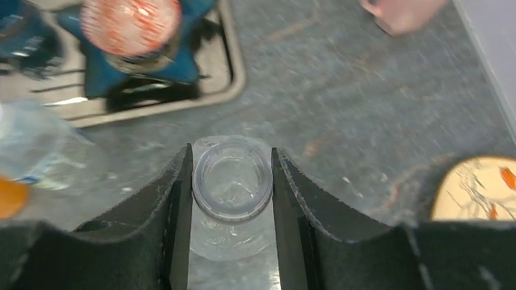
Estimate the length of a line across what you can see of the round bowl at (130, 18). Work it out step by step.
Real size ~ 12.2 cm
Edge pixels: (81, 12), (179, 20)
Apparent size = sqrt((179 - 81)**2 + (20 - 12)**2) = 98 px
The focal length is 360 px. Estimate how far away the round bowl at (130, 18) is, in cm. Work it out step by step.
Distance from the camera = focal length * real size / apparent size = 360 * 12.2 / 98 = 44.8 cm
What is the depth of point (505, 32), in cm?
50.4
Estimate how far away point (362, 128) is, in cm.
46.1
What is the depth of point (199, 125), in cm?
45.8
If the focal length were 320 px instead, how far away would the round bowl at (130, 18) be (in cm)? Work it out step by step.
Distance from the camera = focal length * real size / apparent size = 320 * 12.2 / 98 = 39.8 cm
